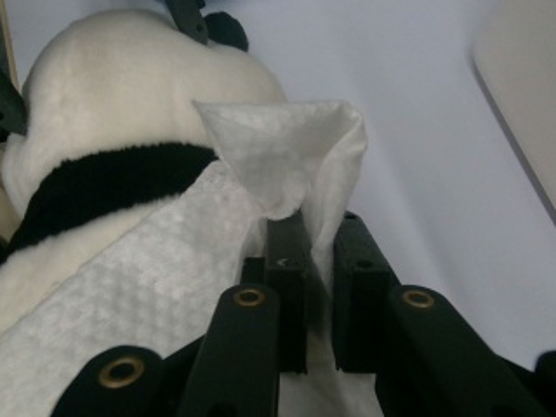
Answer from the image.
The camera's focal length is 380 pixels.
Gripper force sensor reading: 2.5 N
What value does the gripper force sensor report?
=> The gripper force sensor reports 2.5 N.
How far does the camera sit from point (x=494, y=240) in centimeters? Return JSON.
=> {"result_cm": 24.0}
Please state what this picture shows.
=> A black gripper is holding a white, textured tissue or wipe beside a black-and-white plush toy on a pale surface.
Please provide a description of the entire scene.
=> A plush toy with white fur and black patches lies on the left side of a pale surface, with a white, textured sheet lying across part of it. The black jaws of a gripper pinch the sheet near the centre of the view. Part of a smooth, pale object is visible at the upper right.
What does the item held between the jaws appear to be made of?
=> Thin, textured paper or nonwoven fabric
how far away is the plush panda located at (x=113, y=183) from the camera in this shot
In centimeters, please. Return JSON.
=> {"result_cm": 13.7}
